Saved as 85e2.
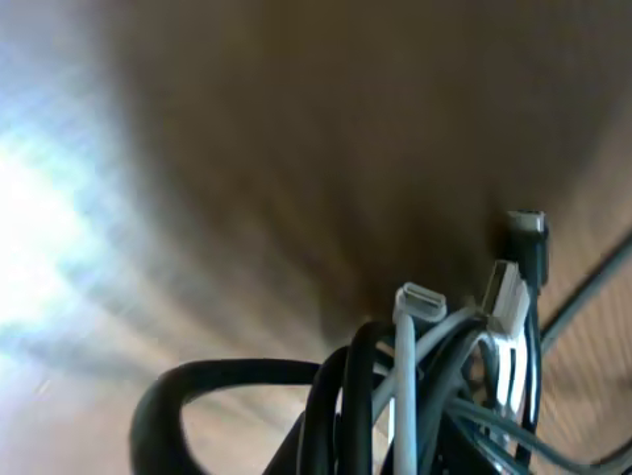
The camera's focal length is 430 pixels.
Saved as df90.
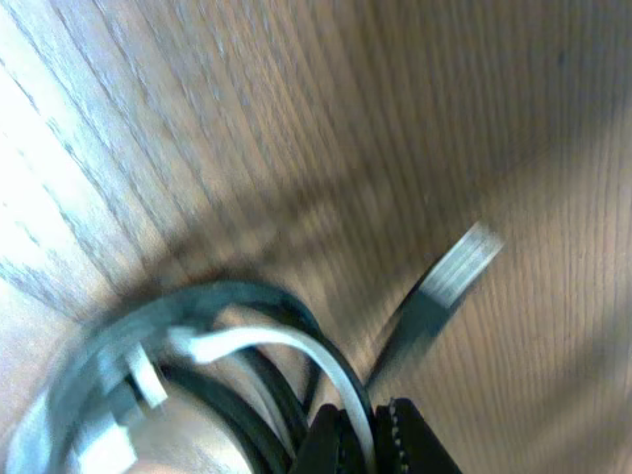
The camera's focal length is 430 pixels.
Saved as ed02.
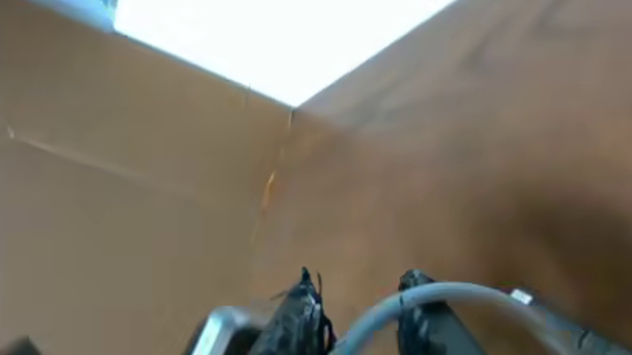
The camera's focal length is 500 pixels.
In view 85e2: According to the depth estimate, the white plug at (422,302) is 9.8cm from the camera.
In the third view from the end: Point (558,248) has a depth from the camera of 11.9cm.
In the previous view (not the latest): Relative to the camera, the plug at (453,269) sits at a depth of 15.3cm.
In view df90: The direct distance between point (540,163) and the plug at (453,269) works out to 4.6cm.
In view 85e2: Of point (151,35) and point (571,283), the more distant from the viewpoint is point (571,283).
